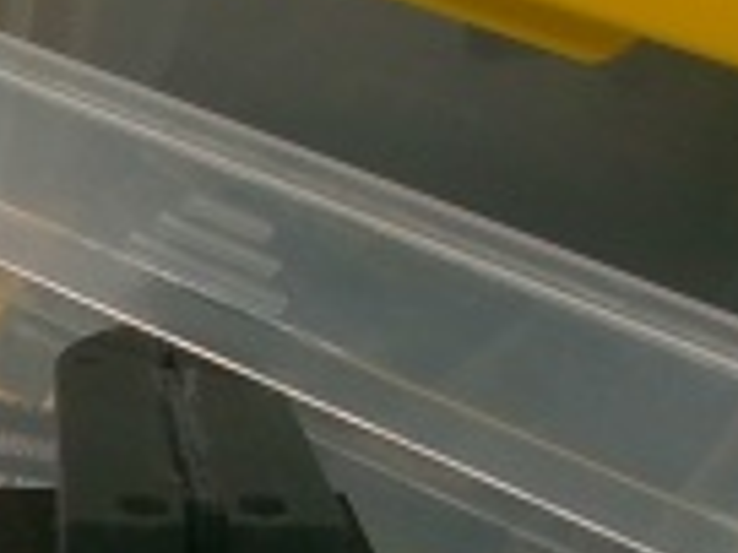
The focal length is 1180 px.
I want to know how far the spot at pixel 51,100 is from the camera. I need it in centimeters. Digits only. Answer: 8.1
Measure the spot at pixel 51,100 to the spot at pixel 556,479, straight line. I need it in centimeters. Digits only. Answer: 4.2
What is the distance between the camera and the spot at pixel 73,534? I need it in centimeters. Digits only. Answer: 7.7
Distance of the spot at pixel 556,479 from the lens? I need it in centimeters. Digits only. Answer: 8.2
